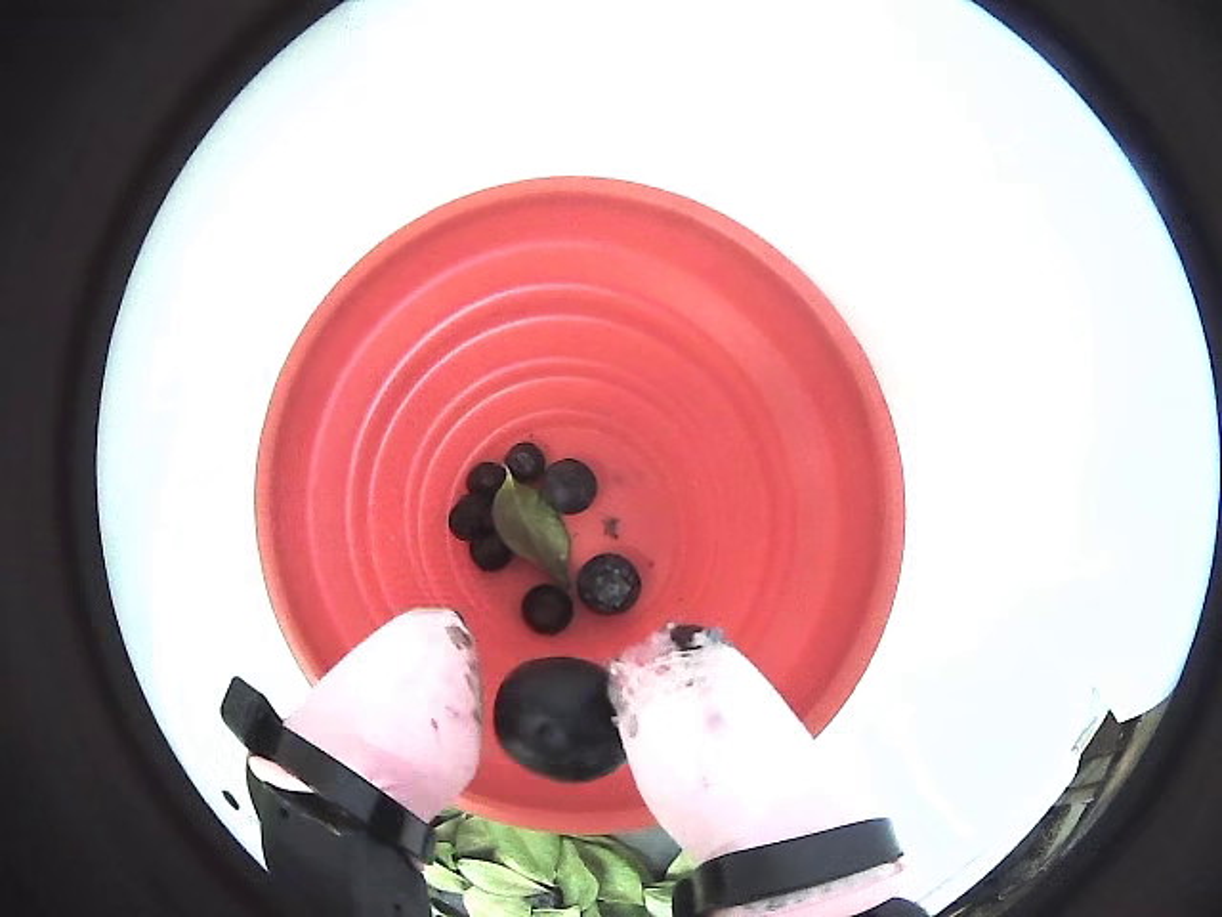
Q1. Can I get the width of the dark blueberry at pixel column 608, row 581? Report lengths in meters.
A1. around 0.019 m

Q2. please estimate depth for the leaf at pixel column 527, row 524
Report lengths in meters.
A2. around 0.208 m

